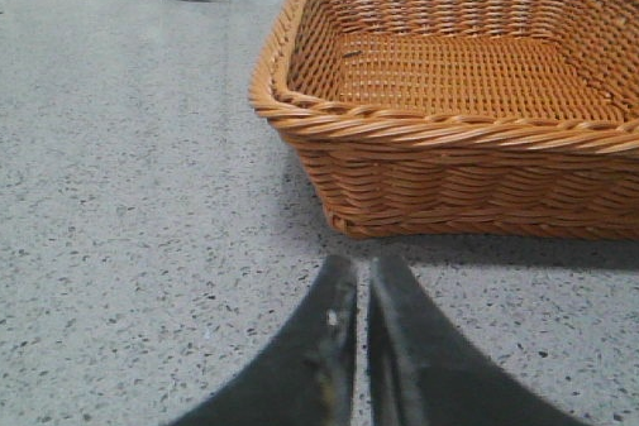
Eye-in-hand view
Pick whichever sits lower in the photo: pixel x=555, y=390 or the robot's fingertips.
pixel x=555, y=390
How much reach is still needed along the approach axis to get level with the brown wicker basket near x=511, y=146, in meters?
0.103 m
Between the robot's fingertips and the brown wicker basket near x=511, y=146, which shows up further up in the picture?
the brown wicker basket near x=511, y=146
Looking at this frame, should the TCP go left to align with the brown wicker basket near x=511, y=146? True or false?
false
